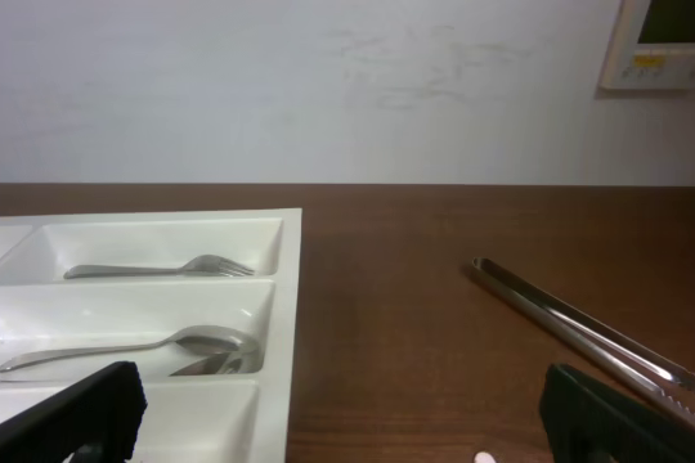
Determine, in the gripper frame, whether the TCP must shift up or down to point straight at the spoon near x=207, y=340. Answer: down
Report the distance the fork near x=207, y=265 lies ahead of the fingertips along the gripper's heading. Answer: 29.8 cm
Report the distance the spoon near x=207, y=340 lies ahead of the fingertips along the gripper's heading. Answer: 19.1 cm
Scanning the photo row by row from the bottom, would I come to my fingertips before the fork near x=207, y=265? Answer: yes
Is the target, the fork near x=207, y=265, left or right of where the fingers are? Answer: left
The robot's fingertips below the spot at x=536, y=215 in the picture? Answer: yes
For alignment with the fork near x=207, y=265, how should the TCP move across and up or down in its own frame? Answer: 13.3 cm left, then 13.8 cm down
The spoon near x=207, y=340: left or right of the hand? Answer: left
